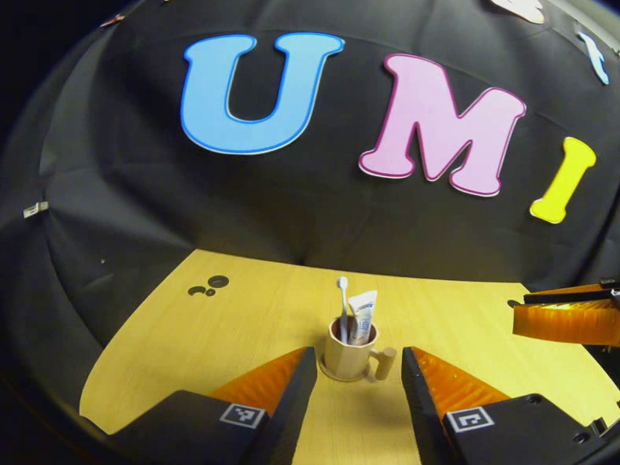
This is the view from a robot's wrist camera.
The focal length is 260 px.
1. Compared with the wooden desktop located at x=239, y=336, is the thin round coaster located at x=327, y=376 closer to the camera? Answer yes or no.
Yes.
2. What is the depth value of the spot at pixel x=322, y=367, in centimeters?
Depth: 38 centimeters.
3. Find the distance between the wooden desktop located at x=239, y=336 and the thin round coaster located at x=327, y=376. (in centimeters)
The distance is about 19 centimeters.
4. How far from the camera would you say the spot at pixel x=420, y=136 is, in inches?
Around 17 inches.
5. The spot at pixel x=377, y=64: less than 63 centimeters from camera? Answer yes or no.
Yes.
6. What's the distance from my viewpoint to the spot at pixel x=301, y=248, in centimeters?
Its depth is about 66 centimeters.
